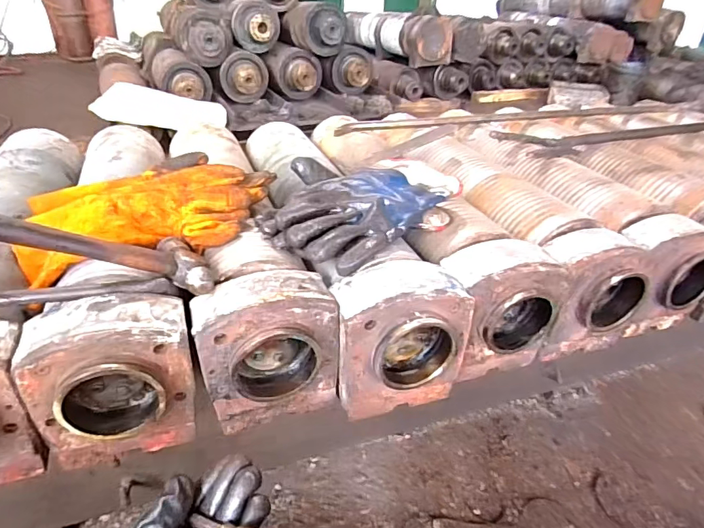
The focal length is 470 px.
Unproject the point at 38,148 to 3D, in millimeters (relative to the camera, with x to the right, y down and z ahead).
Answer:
(-580, -214, 838)

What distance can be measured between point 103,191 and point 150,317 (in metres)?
0.25

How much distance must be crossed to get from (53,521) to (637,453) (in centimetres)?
126.5

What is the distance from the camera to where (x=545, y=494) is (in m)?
1.02

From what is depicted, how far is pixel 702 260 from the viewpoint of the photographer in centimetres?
71.6

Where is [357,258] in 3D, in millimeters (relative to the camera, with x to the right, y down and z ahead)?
(6, -7, 565)

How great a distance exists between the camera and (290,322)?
1.669 feet

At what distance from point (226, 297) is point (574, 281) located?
17.94 inches

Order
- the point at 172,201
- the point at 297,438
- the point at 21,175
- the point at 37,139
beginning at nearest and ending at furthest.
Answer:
the point at 172,201
the point at 21,175
the point at 37,139
the point at 297,438

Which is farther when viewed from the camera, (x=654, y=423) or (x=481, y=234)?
(x=654, y=423)

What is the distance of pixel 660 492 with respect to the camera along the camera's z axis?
42.38 inches

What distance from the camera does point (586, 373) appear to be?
52.51 inches

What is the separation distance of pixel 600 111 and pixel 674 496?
3.171ft

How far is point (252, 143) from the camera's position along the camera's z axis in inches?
39.61

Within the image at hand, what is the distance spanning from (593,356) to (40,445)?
4.342 ft

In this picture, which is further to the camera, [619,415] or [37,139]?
[619,415]

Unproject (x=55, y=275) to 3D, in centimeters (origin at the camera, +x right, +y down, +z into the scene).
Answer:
(-34.0, 1.3, 52.1)

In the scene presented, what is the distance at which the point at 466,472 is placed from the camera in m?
1.04

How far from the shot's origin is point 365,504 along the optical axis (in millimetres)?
941

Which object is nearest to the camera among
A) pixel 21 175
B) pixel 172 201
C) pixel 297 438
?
pixel 172 201

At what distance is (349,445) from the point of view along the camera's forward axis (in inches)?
41.21

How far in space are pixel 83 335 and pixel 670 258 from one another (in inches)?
30.67

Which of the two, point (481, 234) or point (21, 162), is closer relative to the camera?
point (481, 234)
